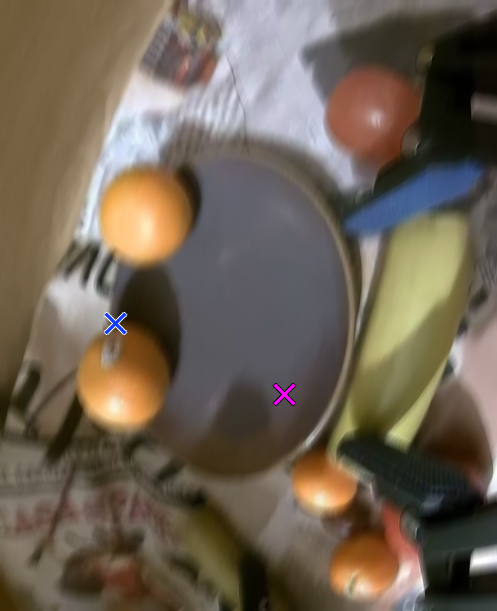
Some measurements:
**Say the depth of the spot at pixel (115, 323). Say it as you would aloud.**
nine inches

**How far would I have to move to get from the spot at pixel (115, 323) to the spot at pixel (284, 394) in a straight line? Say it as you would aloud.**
six inches

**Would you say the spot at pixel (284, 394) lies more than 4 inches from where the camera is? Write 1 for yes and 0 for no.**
1

